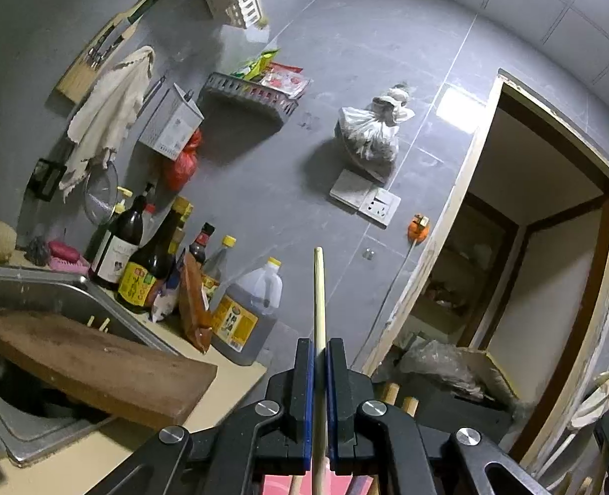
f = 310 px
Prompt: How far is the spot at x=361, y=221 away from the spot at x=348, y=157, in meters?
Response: 0.176

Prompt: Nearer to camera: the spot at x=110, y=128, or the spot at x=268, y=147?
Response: spot at x=110, y=128

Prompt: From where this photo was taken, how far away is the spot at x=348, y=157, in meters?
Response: 0.785

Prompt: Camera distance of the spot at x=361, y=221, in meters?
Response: 0.773

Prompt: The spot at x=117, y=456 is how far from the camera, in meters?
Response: 0.208

